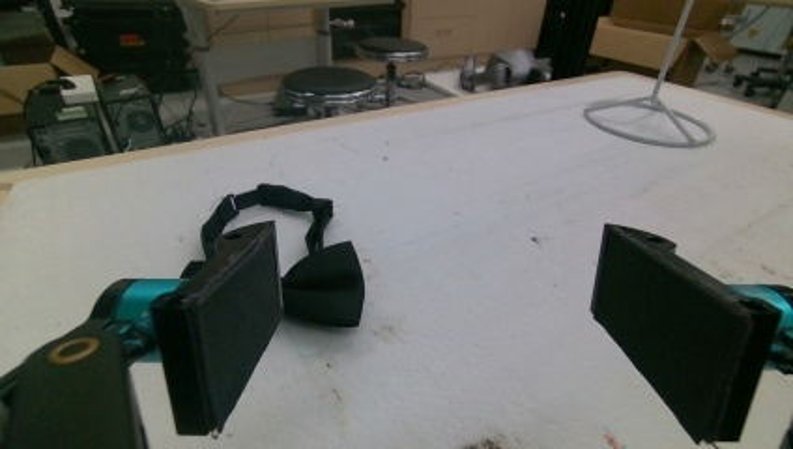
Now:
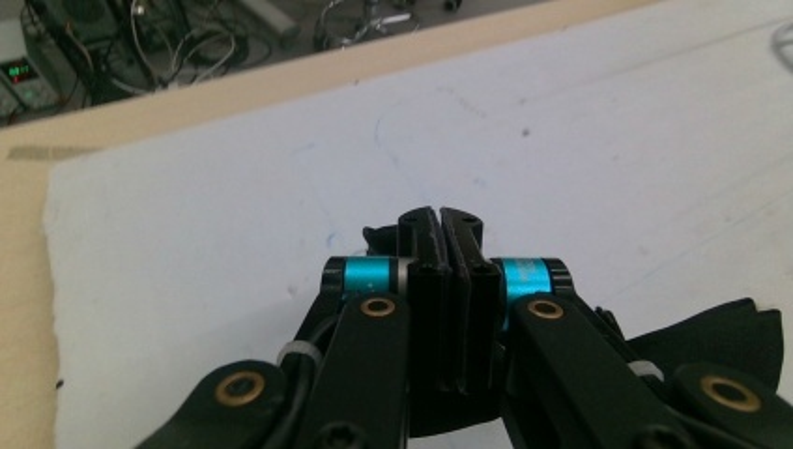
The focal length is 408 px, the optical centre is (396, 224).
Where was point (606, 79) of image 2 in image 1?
[455, 131]
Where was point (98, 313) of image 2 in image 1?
[25, 254]
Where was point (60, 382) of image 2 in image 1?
out of view
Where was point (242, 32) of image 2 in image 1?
hidden
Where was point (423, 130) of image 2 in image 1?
[307, 158]
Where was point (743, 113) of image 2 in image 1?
[554, 145]
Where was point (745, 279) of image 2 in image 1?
[531, 225]
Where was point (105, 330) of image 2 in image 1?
[27, 262]
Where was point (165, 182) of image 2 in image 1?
[103, 188]
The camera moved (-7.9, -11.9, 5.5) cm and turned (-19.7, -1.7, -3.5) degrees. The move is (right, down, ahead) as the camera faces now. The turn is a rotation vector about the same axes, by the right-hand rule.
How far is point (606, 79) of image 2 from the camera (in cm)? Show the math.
Match in image 1: (455, 131)
Lens distortion: small
With the camera's turn undone = (455, 131) rotated by (19.7, 1.7, 3.5) degrees = (489, -32)
Disparity in x = 489 − 606 = -117 px
Pixels from centre = 489 − 396 = 93 px
Depth = (focal length × move right − pixels from centre × move ahead) / disparity = (408 × (-7.9) − 93 × 5.5) / (-117) = (-3223.2 − 511.5) / (-117) = -3734.7 / (-117) = 31.9 cm
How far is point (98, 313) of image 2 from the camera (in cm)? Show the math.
Match in image 1: (25, 254)
Lens distortion: small
With the camera's turn undone = (25, 254) rotated by (19.7, 1.7, 3.5) degrees = (34, 89)
Disparity in y = 89 − 313 = -224 px
Pixels from centre = 89 − 224 = -135 px
Depth = (focal length × move down − pixels from centre × move ahead) / disparity = (408 × (-11.9) − (-135) × 5.5) / (-224) = (-4855.2 − (-742.5)) / (-224) = -4112.7 / (-224) = 18.4 cm
